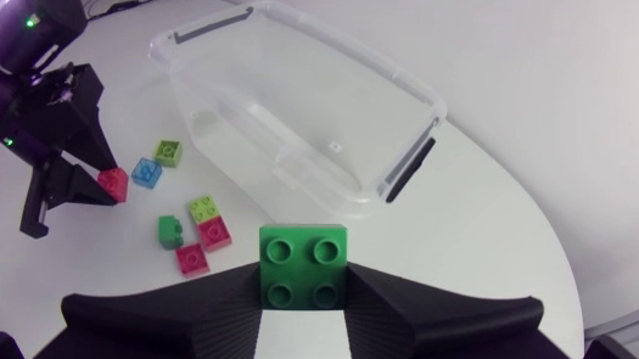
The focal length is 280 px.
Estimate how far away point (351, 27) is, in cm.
53.9
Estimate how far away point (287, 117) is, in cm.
41.9
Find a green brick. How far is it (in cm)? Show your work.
Position in the image: (304, 269)
Opposite edges: (259, 267), (346, 267)
Size in pixels = 346 - 259 = 87 px
Real size ≈ 3.1 cm
Distance = focal length × real size / size in pixels = 280 × 3.1 / 87 = 10.0 cm
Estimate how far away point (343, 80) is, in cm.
31.9
